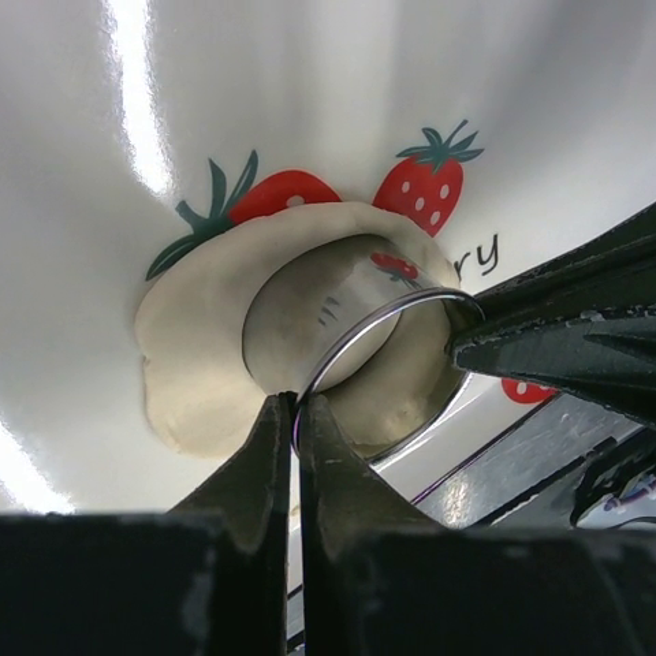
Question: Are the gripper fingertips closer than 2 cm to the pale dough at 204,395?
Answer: no

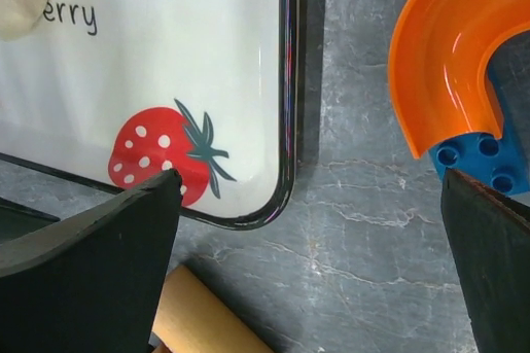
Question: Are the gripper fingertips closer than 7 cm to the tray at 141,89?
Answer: no

